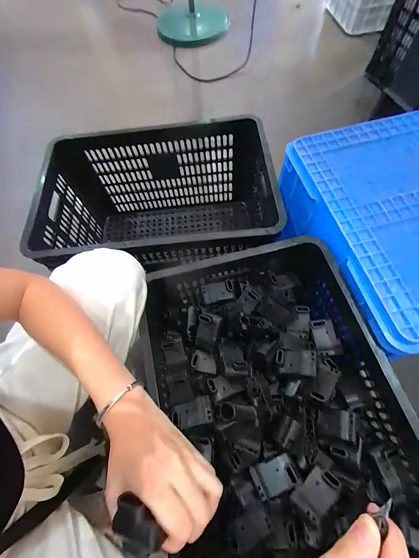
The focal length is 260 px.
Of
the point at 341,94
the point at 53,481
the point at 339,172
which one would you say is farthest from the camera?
the point at 341,94

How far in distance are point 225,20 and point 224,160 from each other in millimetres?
988

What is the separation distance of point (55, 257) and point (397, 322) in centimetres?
59.3

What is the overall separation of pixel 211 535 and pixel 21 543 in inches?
10.24

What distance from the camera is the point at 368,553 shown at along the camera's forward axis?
147 mm

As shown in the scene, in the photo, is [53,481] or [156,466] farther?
[53,481]

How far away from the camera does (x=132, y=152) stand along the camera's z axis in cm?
66.6

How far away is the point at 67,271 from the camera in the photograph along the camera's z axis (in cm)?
38.5

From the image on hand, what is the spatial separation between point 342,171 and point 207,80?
0.99 meters

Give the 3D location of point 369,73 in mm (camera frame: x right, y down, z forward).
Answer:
(668, -858, 1073)

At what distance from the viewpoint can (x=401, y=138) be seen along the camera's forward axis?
52.7cm

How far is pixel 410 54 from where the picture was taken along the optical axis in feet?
2.47

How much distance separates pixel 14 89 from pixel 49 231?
103.3 cm

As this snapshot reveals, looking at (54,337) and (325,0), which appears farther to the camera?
(325,0)

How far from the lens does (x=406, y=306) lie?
1.267ft

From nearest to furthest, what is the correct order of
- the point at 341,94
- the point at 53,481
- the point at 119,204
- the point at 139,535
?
the point at 139,535
the point at 53,481
the point at 119,204
the point at 341,94

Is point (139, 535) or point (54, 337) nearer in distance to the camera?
point (139, 535)

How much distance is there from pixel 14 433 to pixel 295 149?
27.07 inches

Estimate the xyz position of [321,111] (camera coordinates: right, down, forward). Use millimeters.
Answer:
(545, -818, 1252)

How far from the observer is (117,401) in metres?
0.26

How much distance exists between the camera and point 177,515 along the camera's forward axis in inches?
7.72

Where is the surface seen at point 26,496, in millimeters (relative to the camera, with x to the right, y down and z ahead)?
(-240, 286, 338)

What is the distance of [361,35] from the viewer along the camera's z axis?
4.065 ft
